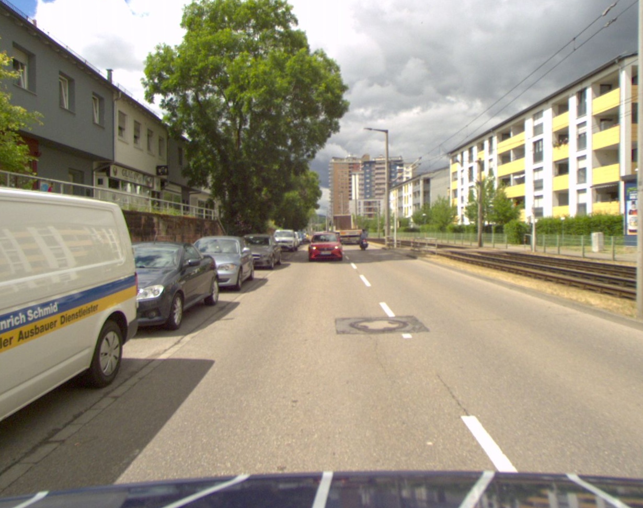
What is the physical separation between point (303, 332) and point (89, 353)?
12.9 ft

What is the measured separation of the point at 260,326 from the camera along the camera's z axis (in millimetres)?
8558

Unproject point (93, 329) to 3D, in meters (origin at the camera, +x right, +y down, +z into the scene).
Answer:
(-2.17, 0.71, 4.60)

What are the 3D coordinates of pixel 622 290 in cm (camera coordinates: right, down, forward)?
(842, 100, 1325)

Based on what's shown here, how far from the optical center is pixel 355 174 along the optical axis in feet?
224

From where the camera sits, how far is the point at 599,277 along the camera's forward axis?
53.7ft

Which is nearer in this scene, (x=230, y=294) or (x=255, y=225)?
(x=230, y=294)

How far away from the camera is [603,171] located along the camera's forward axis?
35.9 metres

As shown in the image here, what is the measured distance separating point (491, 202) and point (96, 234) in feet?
172

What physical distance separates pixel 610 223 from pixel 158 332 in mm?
31069

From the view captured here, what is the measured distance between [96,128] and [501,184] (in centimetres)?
4424

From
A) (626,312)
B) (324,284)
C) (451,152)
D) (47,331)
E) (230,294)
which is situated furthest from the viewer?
(451,152)

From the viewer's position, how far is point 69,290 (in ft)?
13.9

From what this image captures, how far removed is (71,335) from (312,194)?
178ft

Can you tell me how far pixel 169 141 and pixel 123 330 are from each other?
2548cm

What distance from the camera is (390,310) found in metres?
10.0

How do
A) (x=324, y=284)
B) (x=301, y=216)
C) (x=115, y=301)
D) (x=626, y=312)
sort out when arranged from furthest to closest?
(x=301, y=216) > (x=324, y=284) > (x=626, y=312) > (x=115, y=301)

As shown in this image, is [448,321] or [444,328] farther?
[448,321]

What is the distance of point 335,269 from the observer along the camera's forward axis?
19402mm

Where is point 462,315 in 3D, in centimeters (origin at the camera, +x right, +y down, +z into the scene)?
(271, 117, 917)

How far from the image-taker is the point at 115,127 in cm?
2022

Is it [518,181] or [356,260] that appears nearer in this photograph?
[356,260]

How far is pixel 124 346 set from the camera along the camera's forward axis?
17.7 feet
